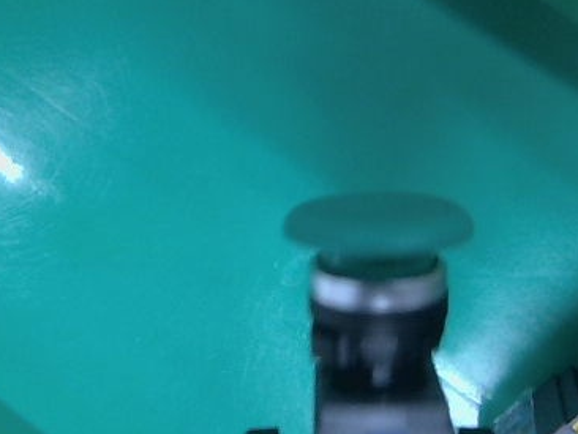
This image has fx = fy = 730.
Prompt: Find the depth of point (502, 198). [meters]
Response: 0.211

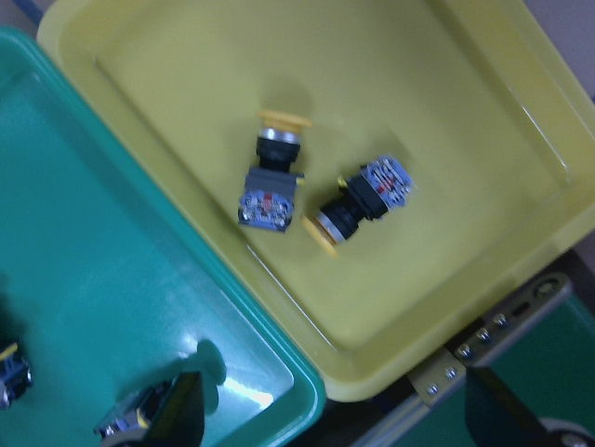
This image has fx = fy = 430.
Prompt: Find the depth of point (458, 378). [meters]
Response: 0.262

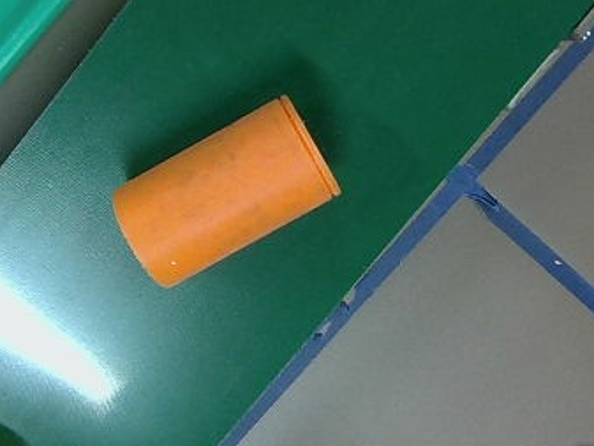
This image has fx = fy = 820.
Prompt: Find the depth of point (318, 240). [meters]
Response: 0.353

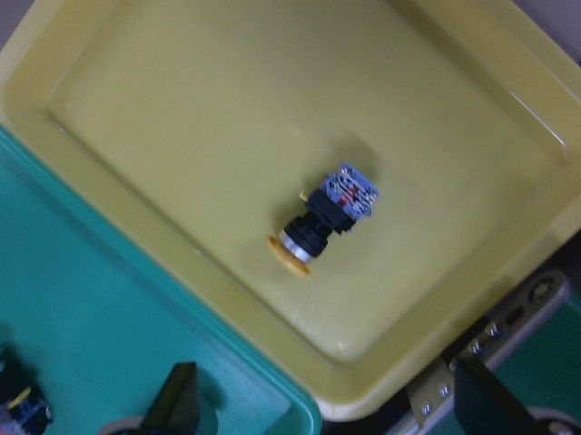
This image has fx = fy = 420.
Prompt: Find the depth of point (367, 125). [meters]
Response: 0.272

